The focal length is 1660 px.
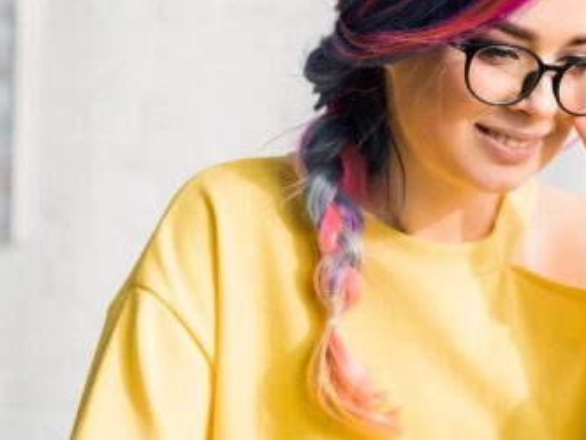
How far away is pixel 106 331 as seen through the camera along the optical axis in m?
1.46

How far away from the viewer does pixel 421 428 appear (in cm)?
148

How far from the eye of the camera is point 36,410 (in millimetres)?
3280

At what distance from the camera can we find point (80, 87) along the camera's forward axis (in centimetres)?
330

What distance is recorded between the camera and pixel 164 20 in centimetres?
325

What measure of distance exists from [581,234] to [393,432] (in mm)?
293

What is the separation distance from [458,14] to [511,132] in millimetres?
114

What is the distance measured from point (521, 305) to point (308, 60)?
0.31 m

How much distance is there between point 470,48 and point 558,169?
1.54m

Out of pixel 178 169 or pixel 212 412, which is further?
pixel 178 169

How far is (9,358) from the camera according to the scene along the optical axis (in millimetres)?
3306

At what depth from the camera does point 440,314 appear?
4.95ft

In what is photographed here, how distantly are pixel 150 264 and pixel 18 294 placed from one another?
73.7 inches

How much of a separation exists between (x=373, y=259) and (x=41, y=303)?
1848 millimetres

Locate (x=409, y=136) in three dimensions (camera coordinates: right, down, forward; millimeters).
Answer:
(104, -75, 1489)

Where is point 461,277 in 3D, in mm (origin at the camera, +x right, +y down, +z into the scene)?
(156, 53, 1534)

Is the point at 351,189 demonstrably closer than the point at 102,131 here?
Yes

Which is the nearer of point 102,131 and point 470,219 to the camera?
point 470,219

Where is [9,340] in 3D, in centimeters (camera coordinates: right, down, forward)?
(-56, 24, 330)

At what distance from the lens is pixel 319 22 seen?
313 cm

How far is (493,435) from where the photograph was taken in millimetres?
1489
